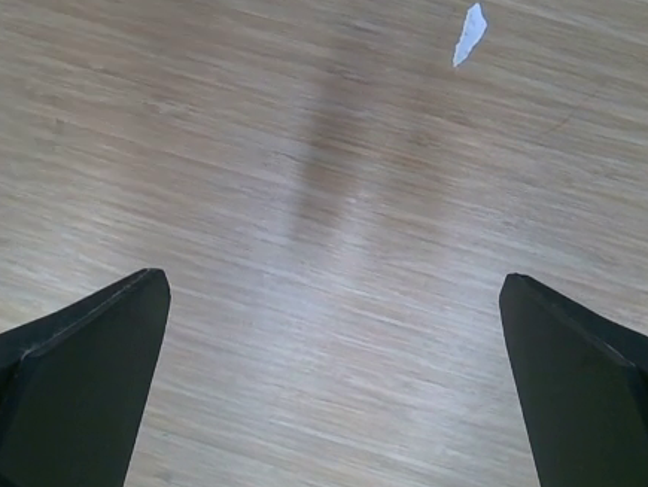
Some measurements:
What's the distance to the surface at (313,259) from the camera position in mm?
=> 291
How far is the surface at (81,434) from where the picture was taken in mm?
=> 105
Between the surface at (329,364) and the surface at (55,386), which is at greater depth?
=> surface at (329,364)
